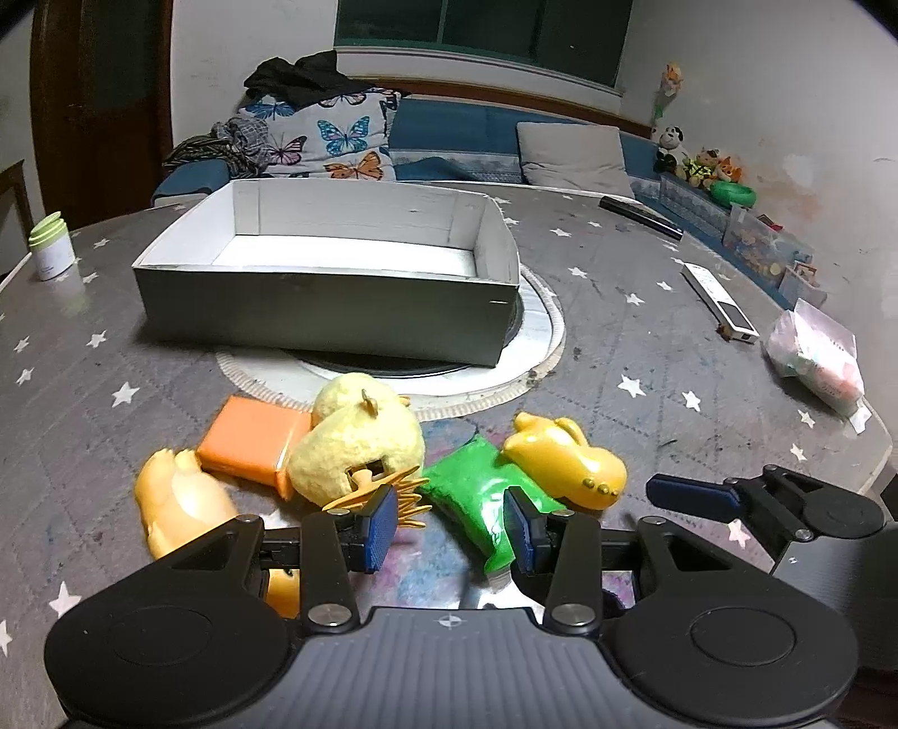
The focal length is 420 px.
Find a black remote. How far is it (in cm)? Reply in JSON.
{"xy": [631, 211], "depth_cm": 64.3}
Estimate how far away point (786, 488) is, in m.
0.15
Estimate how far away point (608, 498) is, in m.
0.20
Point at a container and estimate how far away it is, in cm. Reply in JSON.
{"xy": [275, 236], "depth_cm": 40.1}
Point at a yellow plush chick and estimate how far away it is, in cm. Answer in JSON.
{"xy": [553, 451], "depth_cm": 20.7}
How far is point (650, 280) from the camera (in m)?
0.46
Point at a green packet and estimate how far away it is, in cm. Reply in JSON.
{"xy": [469, 481], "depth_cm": 20.2}
